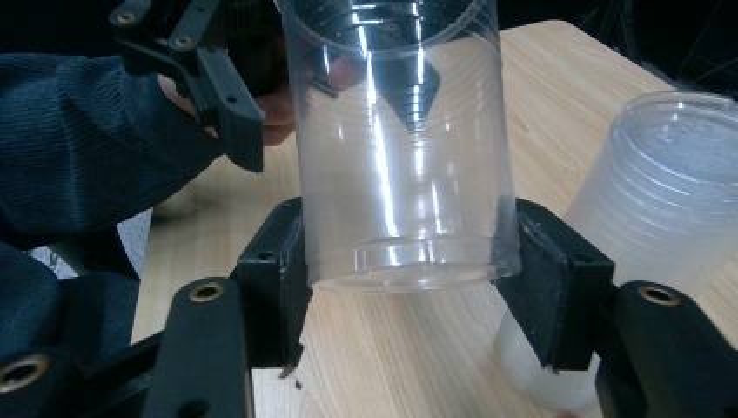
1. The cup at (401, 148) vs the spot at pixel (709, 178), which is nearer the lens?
the cup at (401, 148)
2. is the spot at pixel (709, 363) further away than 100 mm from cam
no
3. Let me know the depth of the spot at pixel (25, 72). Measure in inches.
approx. 10.9 in
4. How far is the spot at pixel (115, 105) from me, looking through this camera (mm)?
approx. 262 mm
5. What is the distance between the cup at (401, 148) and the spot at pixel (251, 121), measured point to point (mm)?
approx. 57 mm
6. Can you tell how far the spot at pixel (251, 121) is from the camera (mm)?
approx. 110 mm
